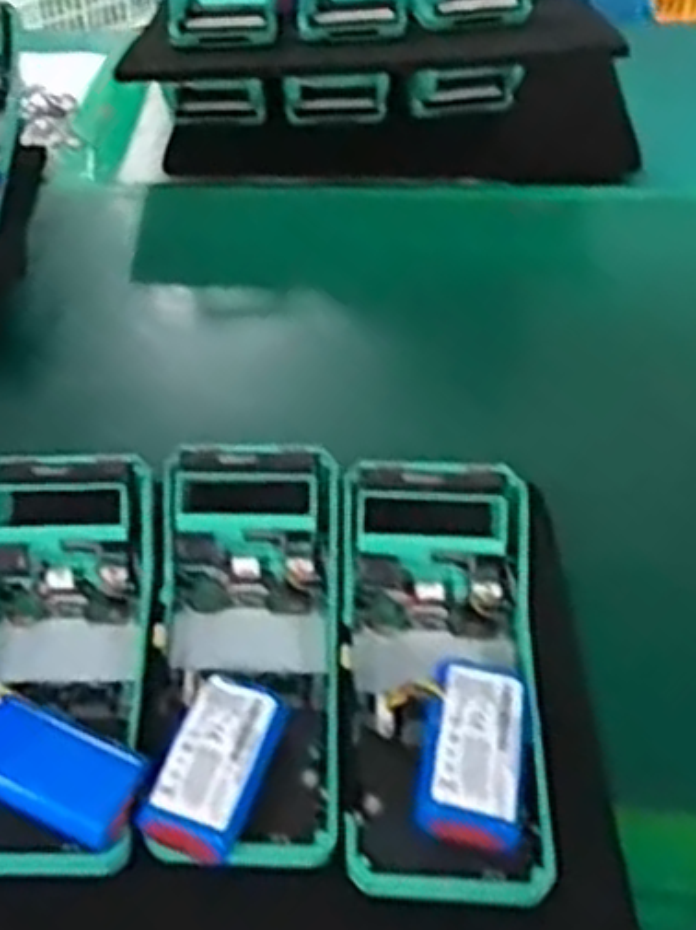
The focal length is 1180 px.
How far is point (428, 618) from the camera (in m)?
0.438
